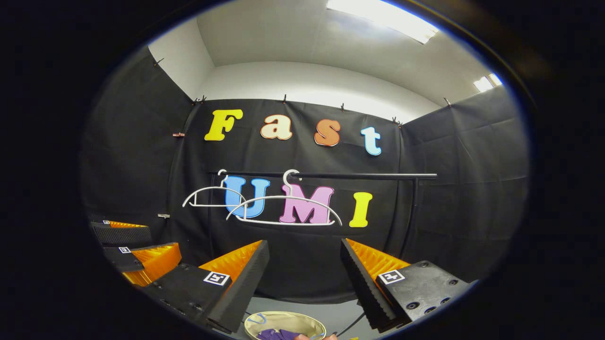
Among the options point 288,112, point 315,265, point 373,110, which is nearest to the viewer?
point 315,265

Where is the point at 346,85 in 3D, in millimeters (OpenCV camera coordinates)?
(566, -1318, 1613)

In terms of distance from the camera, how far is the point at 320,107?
116.1 cm

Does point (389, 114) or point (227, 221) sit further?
point (389, 114)

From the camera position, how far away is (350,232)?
100.5 centimetres

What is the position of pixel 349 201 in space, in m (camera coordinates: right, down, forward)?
(0.337, 0.232, 1.043)

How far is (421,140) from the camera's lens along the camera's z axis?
3.190 ft

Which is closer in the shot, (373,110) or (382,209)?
(382,209)

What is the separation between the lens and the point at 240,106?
1.051 meters

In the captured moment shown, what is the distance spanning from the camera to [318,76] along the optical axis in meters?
1.630

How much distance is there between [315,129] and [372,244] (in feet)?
3.735

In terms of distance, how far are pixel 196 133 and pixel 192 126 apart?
11.2 cm

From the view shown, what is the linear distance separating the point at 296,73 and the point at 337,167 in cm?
161.9

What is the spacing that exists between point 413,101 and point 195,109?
2.917 m

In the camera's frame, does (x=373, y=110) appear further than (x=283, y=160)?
Yes

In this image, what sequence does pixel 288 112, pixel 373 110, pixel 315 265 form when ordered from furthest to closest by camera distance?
pixel 373 110
pixel 288 112
pixel 315 265

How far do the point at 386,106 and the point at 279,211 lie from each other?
1.885m

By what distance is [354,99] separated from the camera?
1.555 m

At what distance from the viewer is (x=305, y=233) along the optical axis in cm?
94.2

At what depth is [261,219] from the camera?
0.928m

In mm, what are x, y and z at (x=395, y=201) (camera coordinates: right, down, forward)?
(797, 276, 1115)

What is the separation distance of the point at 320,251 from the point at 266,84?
2.051 metres

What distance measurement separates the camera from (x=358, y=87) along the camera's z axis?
1619mm
